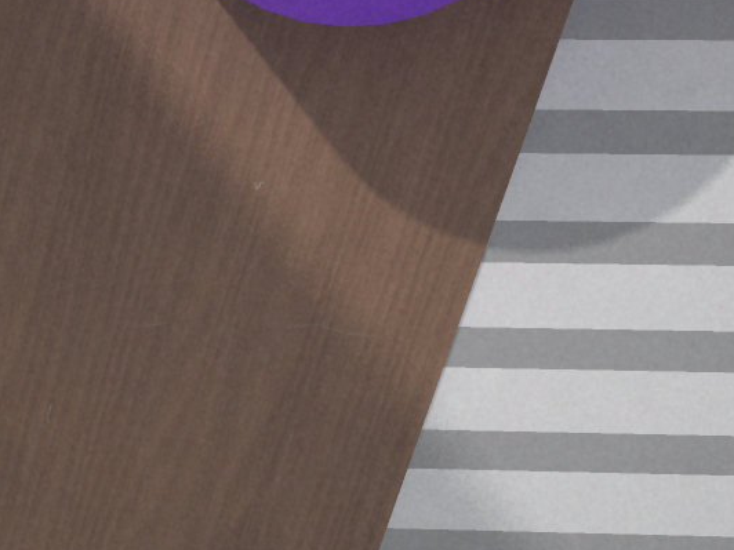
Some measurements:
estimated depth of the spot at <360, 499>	18.5 cm
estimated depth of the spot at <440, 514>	18.6 cm
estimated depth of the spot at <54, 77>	17.3 cm
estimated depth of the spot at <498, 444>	18.3 cm
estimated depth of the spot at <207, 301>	17.9 cm
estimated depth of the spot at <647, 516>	18.4 cm
